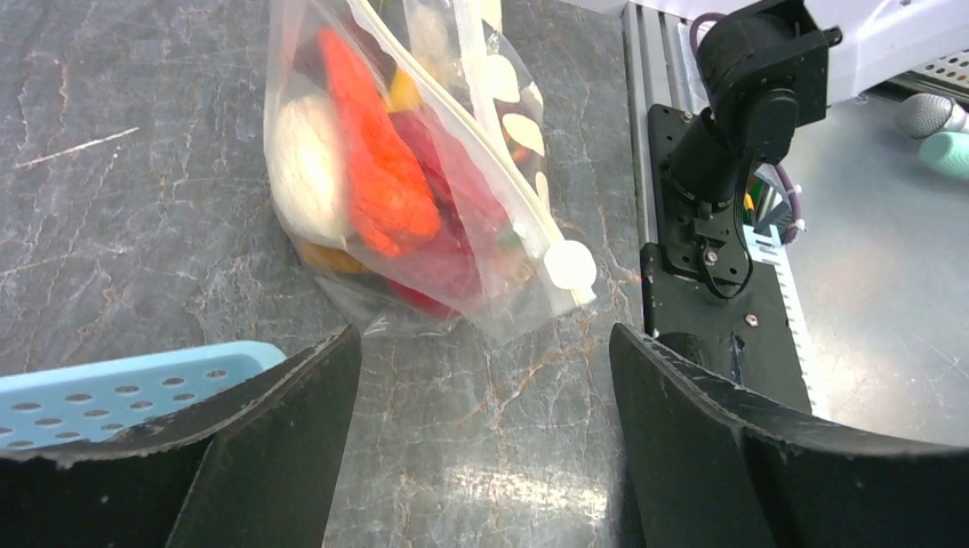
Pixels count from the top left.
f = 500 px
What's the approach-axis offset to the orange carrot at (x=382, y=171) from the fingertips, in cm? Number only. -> 8.3
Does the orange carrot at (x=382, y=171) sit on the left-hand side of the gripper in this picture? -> yes
